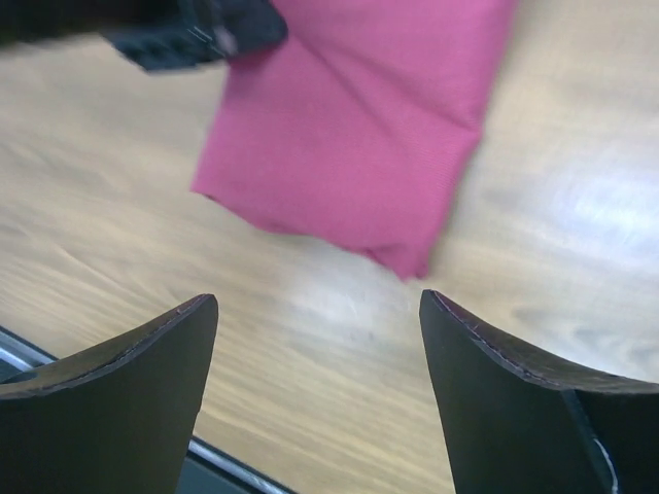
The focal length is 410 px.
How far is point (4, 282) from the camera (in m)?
0.402
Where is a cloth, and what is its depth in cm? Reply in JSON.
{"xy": [346, 129], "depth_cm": 27.2}
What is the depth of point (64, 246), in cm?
37.2
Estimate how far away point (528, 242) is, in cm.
24.5
